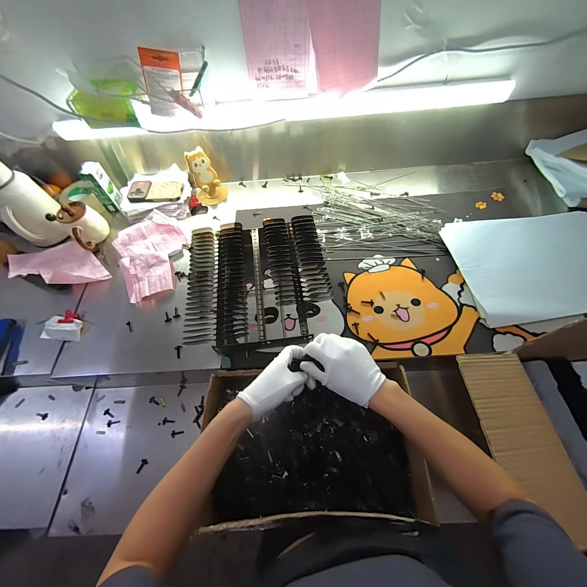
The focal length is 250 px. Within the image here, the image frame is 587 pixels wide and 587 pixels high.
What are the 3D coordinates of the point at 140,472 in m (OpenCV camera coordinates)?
(-0.347, 0.407, 0.576)

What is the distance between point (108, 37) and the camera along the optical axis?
55.2 cm

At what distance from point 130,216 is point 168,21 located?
0.460 metres

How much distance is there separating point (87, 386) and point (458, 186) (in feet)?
3.872

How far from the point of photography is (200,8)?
519 millimetres

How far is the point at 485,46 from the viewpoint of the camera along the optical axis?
0.587 metres

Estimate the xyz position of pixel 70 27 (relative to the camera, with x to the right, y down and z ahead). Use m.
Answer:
(-0.475, -0.567, 0.539)

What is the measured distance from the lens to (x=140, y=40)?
551 millimetres

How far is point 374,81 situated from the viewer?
608 mm

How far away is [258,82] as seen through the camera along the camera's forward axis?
0.619 meters

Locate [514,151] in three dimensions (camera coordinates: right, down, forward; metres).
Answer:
(0.719, -0.463, 0.825)

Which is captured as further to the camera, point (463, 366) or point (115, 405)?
point (115, 405)

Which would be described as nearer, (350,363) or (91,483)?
(350,363)

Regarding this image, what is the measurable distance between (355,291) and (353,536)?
0.435 meters

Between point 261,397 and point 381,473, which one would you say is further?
point 381,473

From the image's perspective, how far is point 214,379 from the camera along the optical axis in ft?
1.779

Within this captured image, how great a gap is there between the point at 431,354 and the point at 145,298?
68.5 cm

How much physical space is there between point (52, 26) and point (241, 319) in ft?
2.431

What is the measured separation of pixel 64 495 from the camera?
563 mm

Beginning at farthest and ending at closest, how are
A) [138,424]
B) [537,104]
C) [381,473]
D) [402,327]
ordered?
[537,104] → [138,424] → [402,327] → [381,473]

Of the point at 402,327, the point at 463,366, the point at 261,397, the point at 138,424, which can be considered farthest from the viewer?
the point at 138,424

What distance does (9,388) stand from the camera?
703mm

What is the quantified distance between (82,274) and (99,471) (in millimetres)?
486
